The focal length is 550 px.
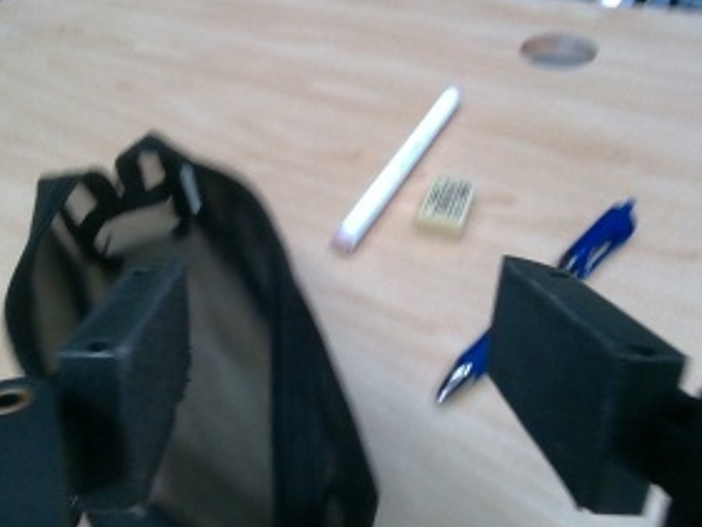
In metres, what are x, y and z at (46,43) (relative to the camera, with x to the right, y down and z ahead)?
(-0.277, -0.201, 0.466)

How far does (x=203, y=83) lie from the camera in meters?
0.400

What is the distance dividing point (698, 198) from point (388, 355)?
0.183 metres

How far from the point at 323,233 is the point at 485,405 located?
119 millimetres

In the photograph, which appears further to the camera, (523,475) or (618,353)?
(523,475)

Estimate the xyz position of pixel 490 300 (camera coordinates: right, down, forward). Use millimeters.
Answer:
(62, 17, 254)

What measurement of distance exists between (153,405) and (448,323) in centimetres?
18.3

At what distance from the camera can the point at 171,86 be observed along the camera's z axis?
39.9 centimetres

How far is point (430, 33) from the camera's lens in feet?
1.408

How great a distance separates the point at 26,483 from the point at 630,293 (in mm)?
257

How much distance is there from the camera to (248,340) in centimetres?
23.2

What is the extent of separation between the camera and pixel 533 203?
296mm

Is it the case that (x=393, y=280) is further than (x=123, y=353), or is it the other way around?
(x=393, y=280)

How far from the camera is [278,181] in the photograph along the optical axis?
0.318 metres

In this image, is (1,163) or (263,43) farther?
(263,43)

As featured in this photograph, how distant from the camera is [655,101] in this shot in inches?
13.93

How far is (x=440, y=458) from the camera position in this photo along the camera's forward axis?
8.11 inches

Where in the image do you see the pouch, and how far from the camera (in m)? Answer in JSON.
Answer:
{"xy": [246, 348], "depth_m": 0.230}
